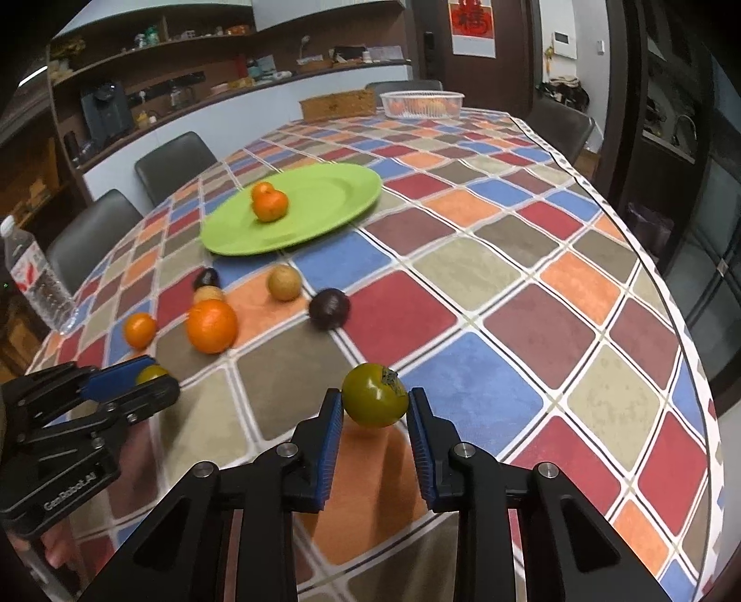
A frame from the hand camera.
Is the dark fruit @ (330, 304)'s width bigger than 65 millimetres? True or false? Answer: false
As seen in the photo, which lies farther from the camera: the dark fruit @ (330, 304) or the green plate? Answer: the green plate
